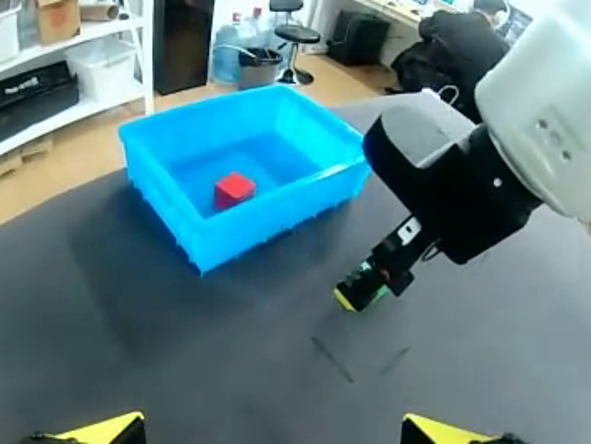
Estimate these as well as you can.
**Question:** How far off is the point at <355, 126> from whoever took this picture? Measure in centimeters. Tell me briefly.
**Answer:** It's roughly 55.5 cm from the lens.

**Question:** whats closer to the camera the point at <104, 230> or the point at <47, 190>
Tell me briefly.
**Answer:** The point at <104, 230> is the nearer one.

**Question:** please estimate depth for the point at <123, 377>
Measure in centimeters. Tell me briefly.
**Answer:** Looks like 22.5 cm.

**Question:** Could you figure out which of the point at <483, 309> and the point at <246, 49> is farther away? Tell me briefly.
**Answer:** The point at <246, 49>.

